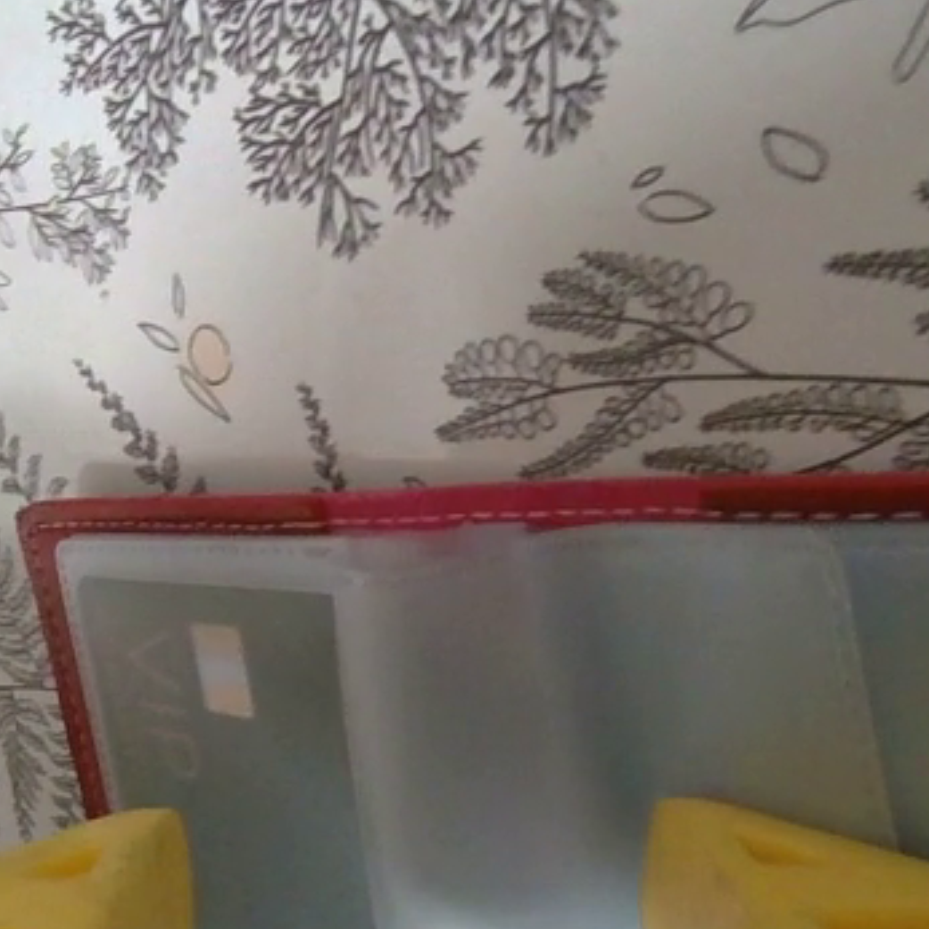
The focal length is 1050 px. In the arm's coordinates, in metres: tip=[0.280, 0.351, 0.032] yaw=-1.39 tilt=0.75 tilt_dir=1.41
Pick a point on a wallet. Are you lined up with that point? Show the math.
Wallet: at (416, 710)
Where the gripper would land, going straight down: (478, 814)
Gap right in the image: about -0.006 m
Gap up in the image: about 0.009 m
Image right, in the arm's axes = (cos(yaw), sin(yaw)) = (cos(-1.39), sin(-1.39)) = (0.180, -0.984)
Image up, in the arm's axes = (-sin(yaw), cos(yaw)) = (0.984, 0.180)
Move = gap right * image right + gap up * image up = -0.006 * (0.180, -0.984) + 0.009 * (0.984, 0.180) = (0.008, 0.008) m
Goal = tip + move = (0.280, 0.351) + (0.008, 0.008) = (0.288, 0.359) m
Length of the move = sqrt(0.008^2 + 0.008^2) = 0.011 m
Lined up (within 0.02 m)? 0.011 < 0.02, so yes
